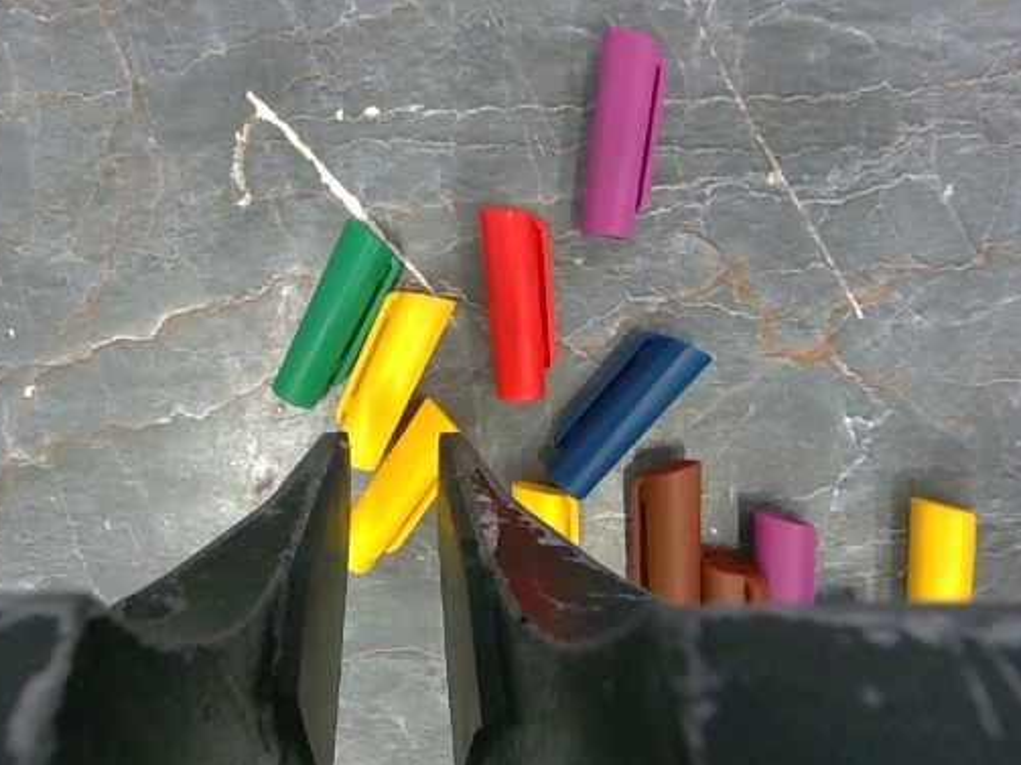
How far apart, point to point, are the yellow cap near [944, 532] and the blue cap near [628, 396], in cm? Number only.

7.3

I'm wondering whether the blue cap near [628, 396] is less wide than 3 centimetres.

Yes

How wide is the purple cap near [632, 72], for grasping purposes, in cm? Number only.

1.4

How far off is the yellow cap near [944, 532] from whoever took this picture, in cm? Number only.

16.6

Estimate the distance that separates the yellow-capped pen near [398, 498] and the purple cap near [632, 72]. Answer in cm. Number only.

10.2

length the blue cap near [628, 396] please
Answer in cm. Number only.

4.0

